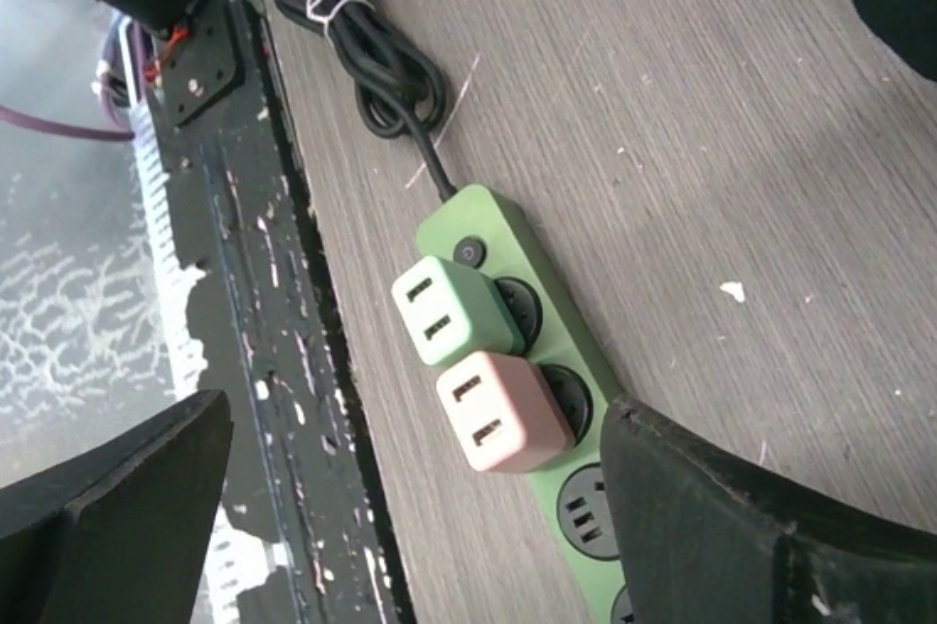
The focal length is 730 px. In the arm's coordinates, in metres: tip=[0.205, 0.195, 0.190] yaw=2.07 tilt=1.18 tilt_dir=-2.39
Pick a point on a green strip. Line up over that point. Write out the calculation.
Green strip: at (568, 447)
Going straight down, the gripper lands at: (646, 453)
Error right in the picture: about -0.020 m
Error up in the picture: about 0.001 m
Picture right, in the arm's axes = (cos(yaw), sin(yaw)) = (cos(2.07), sin(2.07)) = (-0.479, 0.878)
Picture up, in the arm's axes = (-sin(yaw), cos(yaw)) = (-0.878, -0.479)
Move = error right * picture right + error up * picture up = -0.020 * (-0.479, 0.878) + 0.001 * (-0.878, -0.479) = (0.009, -0.018) m
Goal = tip + move = (0.205, 0.195) + (0.009, -0.018) = (0.214, 0.177) m
Length of the move = sqrt(0.009^2 + (-0.018)^2) = 0.02012 m
Lined up already (within 0.02 m)? 0.02012 >= 0.02, so no
